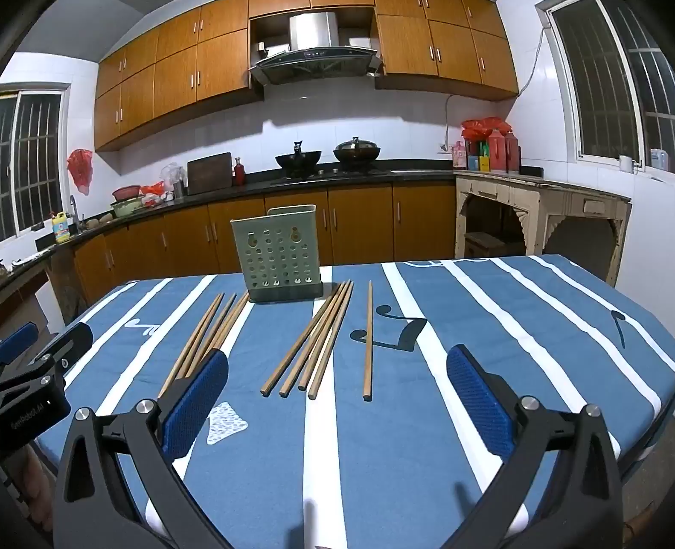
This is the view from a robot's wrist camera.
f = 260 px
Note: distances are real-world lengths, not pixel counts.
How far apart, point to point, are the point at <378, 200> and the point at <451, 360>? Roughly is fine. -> 148 centimetres.
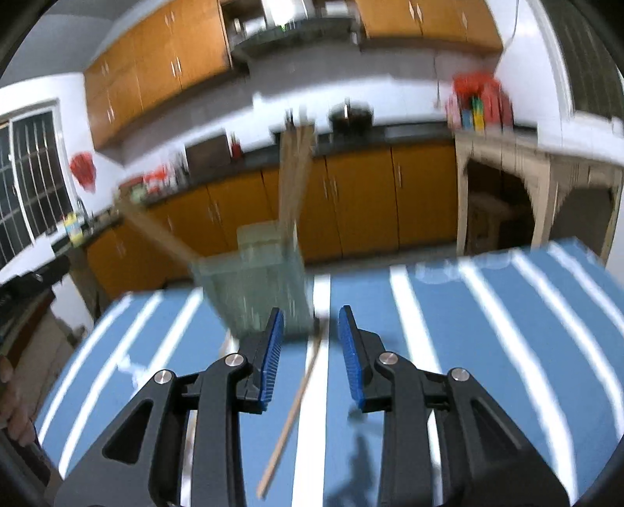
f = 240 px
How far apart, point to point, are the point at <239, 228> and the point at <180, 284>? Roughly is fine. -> 83 centimetres.
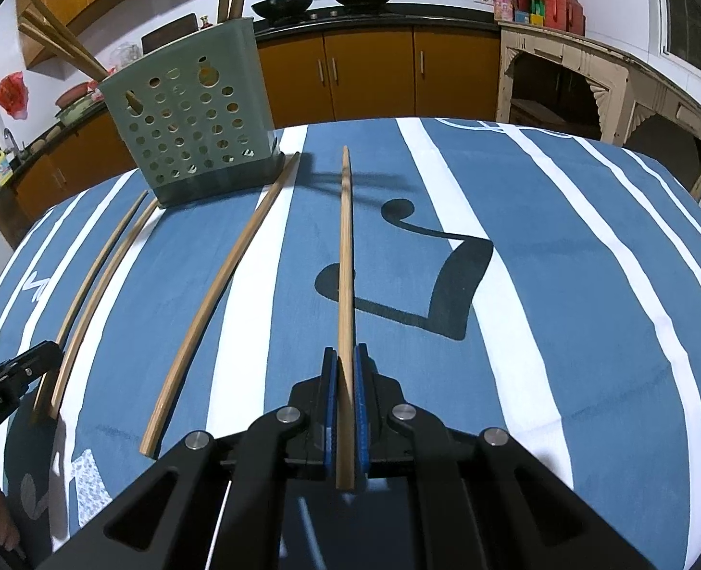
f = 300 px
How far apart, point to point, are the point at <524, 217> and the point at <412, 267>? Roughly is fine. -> 10 centimetres.
